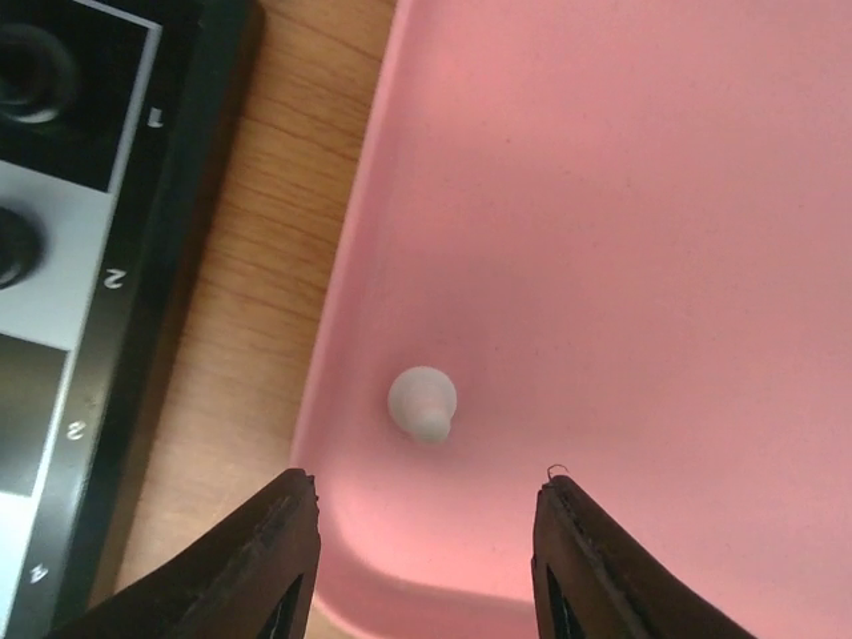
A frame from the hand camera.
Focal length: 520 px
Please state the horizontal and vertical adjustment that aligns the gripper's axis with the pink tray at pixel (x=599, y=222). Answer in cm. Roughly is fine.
4 centimetres right and 4 centimetres up.
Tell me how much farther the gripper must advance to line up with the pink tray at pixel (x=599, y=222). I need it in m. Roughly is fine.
0.05 metres.
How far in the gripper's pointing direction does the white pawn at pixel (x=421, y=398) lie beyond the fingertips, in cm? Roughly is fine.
2 centimetres.
